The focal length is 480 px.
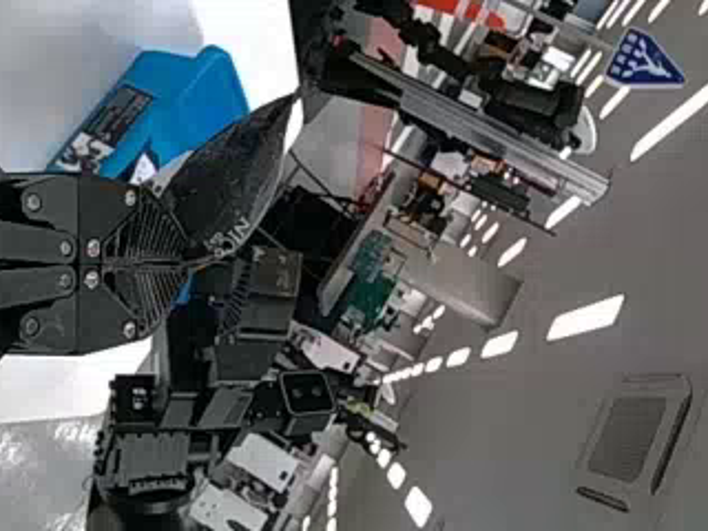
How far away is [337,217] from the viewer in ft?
9.583

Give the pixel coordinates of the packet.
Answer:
[228,171]

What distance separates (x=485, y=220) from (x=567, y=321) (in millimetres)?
4550

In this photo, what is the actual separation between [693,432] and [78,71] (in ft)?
10.236

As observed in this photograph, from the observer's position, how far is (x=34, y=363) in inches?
18.98

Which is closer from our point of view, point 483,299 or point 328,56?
point 328,56

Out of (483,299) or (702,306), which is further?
(483,299)

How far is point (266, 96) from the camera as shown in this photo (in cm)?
66.9

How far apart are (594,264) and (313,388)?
205.46 inches

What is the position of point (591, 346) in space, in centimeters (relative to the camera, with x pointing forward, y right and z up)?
(408.9, 200.6, -68.2)

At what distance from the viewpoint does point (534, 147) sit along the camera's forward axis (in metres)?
1.852

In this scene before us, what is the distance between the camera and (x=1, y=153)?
1.123ft

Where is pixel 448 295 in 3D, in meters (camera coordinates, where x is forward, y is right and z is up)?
(7.134, 1.386, -0.440)

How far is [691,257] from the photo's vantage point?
11.401 ft

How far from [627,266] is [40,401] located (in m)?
4.682

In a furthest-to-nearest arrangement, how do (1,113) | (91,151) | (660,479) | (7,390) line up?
(660,479) > (7,390) > (91,151) > (1,113)

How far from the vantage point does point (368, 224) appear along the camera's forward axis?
8.291 ft

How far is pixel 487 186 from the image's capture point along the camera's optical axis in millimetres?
5908
